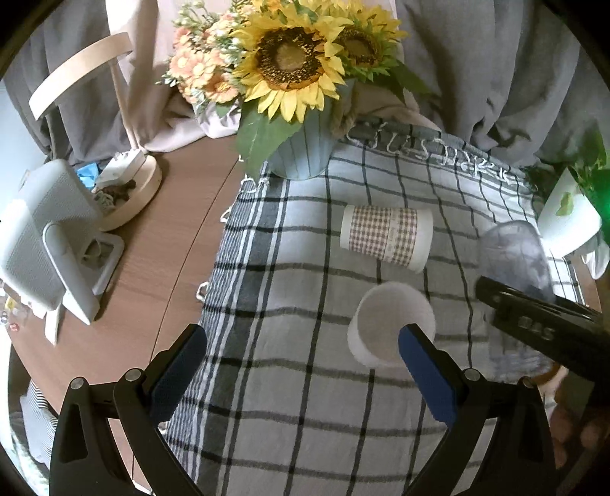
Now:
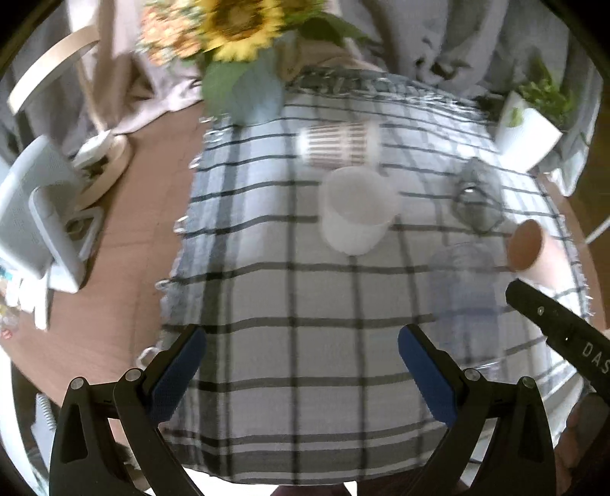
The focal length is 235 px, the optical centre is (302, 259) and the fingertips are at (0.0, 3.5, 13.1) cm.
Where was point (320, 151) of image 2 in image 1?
[363, 242]
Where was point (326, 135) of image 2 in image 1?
[373, 225]
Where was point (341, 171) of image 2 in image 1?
[382, 288]
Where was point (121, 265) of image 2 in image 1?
[134, 317]
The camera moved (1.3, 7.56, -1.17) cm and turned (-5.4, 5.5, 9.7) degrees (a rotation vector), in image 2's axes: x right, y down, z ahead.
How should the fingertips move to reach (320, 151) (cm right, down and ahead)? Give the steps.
Match in image 1: (363, 242)
Lens distortion: too large to triangulate
Estimated depth ≈ 24.9 cm
Right of the camera ≈ 2.0 cm
Down from the camera ≈ -12.4 cm
From the fingertips = (right, down, depth) - fingertips = (2.0, -12.4, 24.9) - (0.0, 3.5, 13.1) = (2.0, -15.9, 11.8) cm
Would the fingertips close on that exact spot? no
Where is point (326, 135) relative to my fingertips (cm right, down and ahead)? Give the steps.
Match in image 1: (373, 225)
Lens distortion: too large to triangulate
Estimated depth ≈ 24.0 cm
Right of the camera ≈ 2.7 cm
Down from the camera ≈ -14.1 cm
From the fingertips = (right, down, depth) - fingertips = (2.7, -14.1, 24.0) - (0.0, 3.5, 13.1) = (2.7, -17.6, 10.9) cm
Would the fingertips close on that exact spot? no
